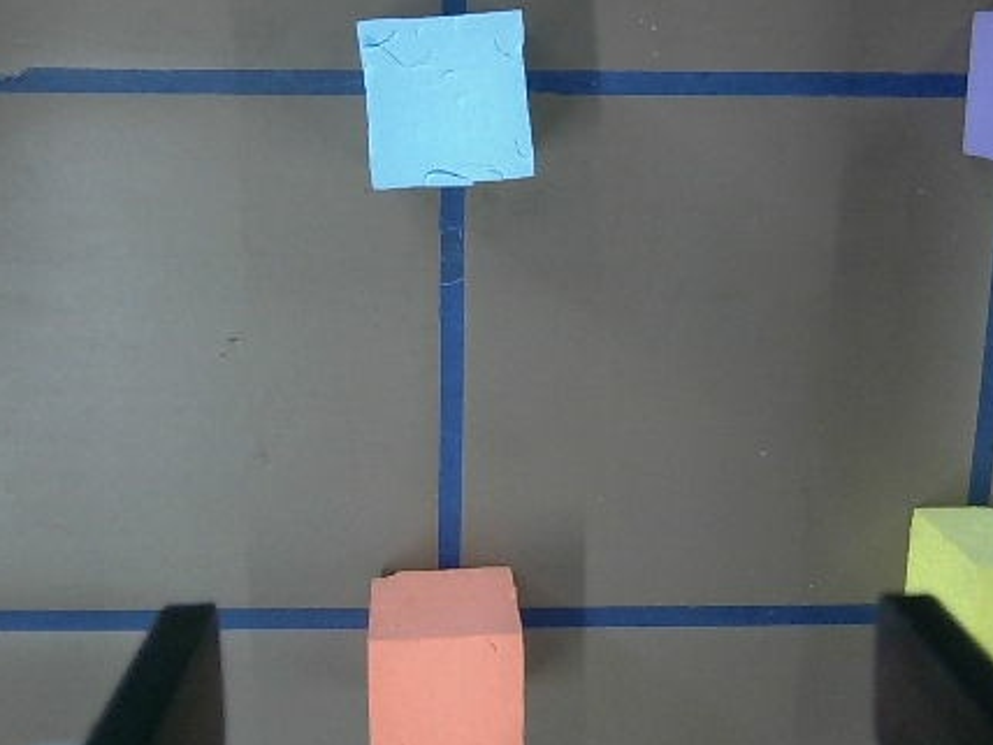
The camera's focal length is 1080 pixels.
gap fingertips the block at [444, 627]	28.5 centimetres
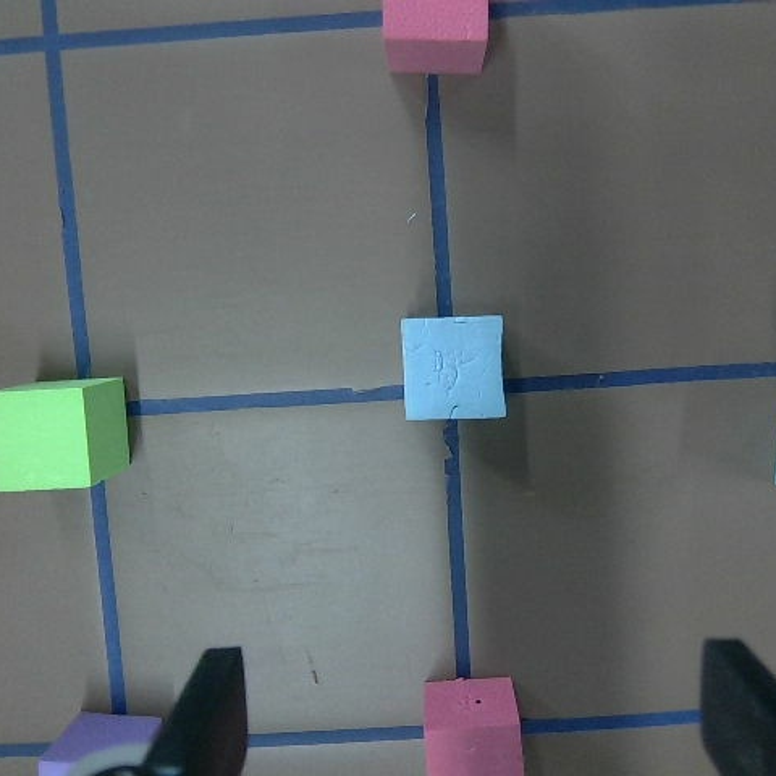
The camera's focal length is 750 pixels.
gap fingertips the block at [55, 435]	35.8 centimetres
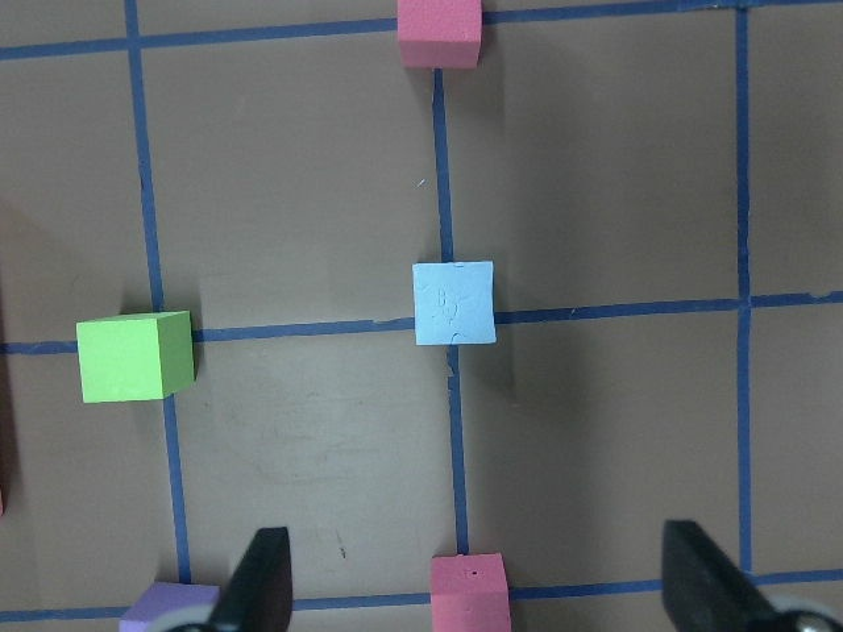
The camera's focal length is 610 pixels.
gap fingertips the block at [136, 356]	36.5 centimetres
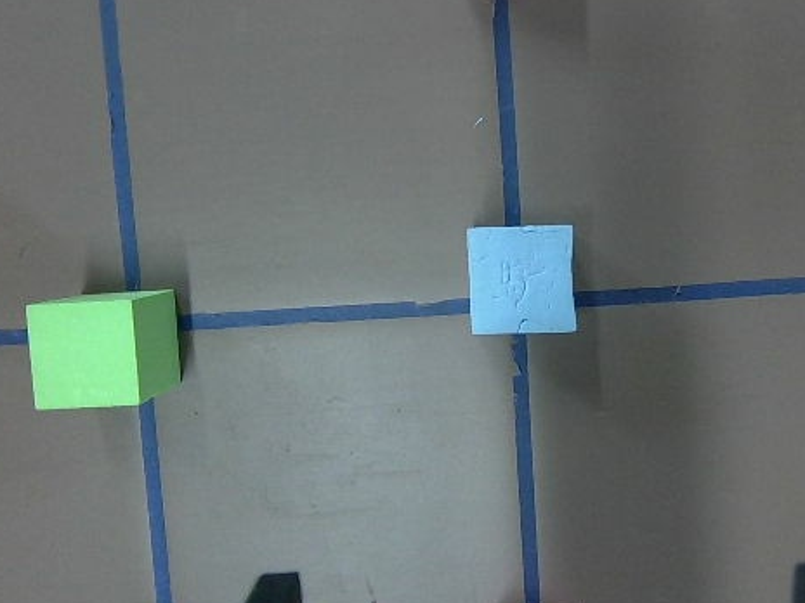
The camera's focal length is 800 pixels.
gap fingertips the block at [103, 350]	36.6 centimetres
